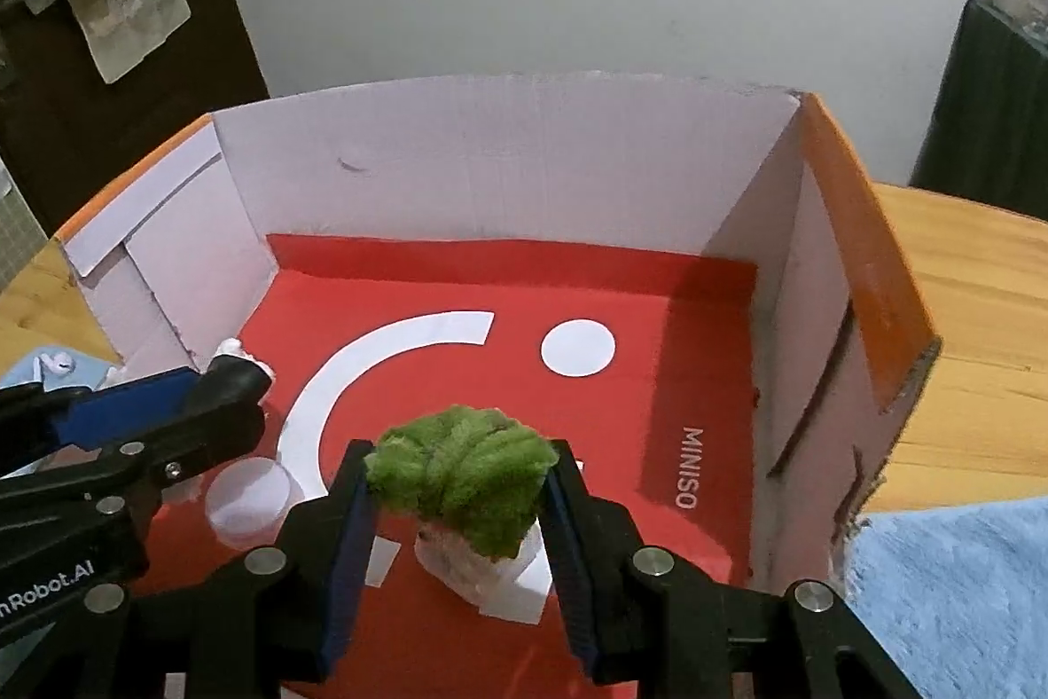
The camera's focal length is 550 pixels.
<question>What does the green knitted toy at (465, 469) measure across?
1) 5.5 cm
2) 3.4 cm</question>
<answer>2</answer>
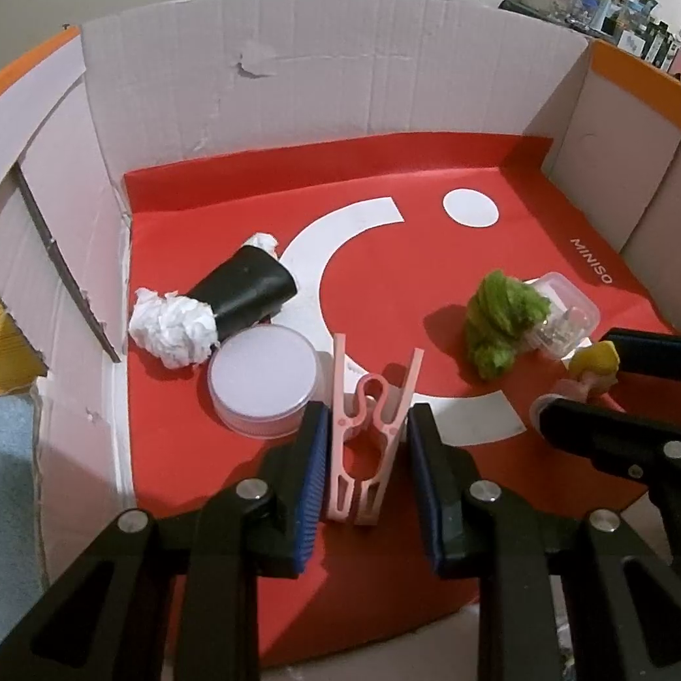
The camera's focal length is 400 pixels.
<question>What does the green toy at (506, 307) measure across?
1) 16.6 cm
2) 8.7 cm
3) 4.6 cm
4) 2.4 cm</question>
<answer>4</answer>
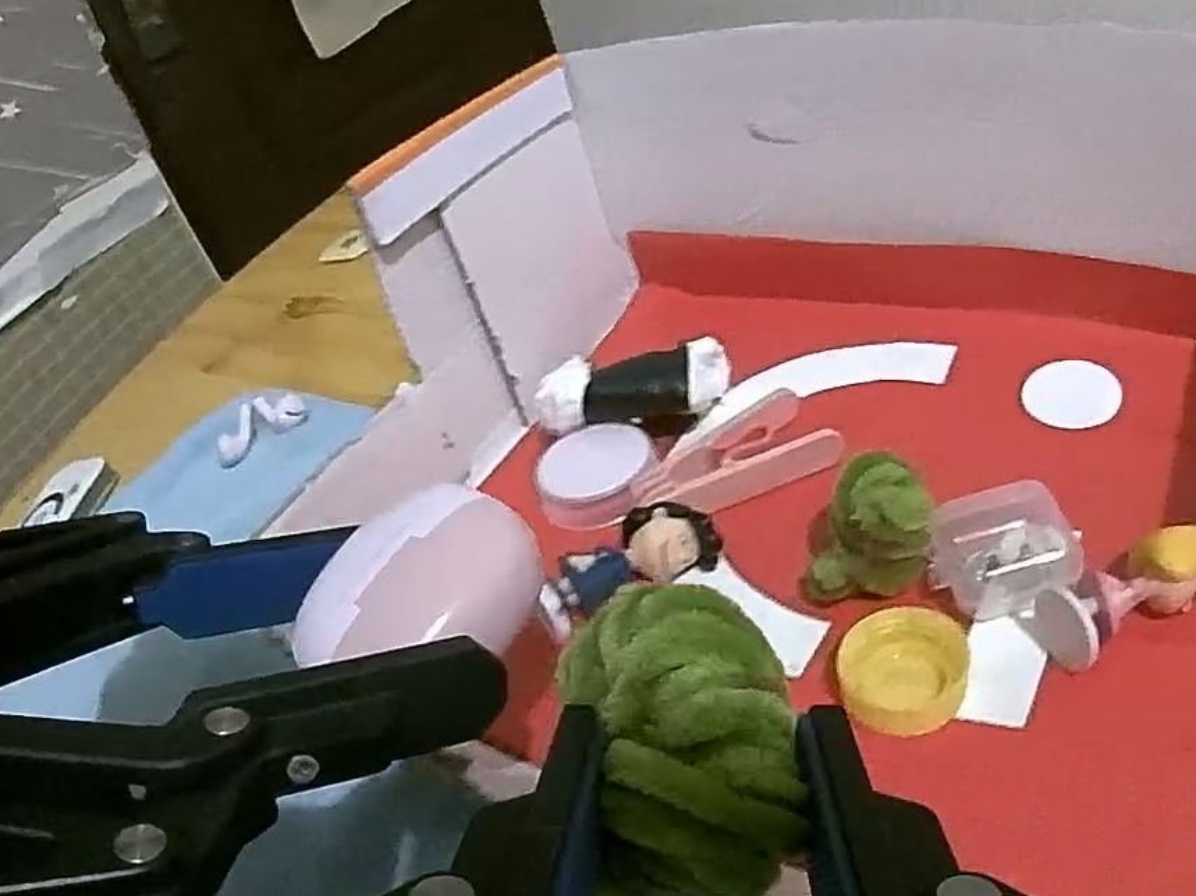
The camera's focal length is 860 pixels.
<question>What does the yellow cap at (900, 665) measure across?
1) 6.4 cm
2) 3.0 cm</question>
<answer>2</answer>
